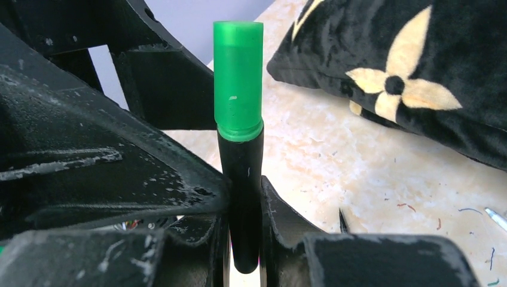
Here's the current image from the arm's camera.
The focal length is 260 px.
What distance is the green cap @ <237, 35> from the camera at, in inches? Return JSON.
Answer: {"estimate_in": 2.7}
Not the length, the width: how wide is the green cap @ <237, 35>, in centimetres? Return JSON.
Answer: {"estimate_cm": 1.4}
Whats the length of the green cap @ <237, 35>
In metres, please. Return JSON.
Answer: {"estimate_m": 0.035}
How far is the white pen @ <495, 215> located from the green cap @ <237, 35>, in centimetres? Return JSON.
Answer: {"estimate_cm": 37.7}
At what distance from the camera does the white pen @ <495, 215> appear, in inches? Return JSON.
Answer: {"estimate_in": 11.6}
